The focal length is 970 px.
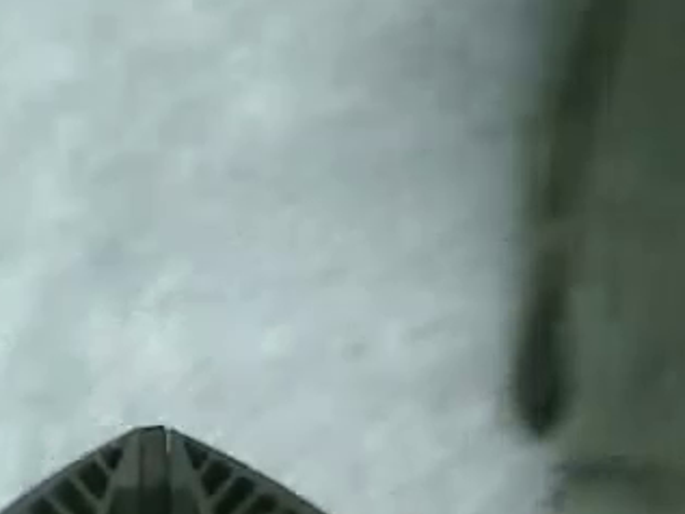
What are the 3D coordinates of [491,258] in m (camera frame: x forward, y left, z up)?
(0.245, -0.036, 0.000)

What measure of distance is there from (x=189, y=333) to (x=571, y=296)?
92 millimetres

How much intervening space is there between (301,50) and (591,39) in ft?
0.22

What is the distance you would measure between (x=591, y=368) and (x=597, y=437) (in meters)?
0.02

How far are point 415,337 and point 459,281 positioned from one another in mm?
17

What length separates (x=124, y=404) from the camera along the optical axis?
24.2cm

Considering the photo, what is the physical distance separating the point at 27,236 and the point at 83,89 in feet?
0.13

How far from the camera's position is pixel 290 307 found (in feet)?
0.80

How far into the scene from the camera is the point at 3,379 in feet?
0.79

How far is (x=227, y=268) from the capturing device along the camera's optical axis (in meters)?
0.24

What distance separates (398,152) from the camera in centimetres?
24.3

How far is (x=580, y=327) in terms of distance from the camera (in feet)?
0.76

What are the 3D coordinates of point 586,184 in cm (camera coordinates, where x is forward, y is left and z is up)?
(23.6, -5.6, 1.7)

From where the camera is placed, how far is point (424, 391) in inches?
9.69

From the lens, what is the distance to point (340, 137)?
9.54 inches

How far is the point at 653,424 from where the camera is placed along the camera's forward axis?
8.95 inches

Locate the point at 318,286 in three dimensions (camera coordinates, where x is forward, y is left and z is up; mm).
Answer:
(243, 6, -7)

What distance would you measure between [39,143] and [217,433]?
0.280 ft
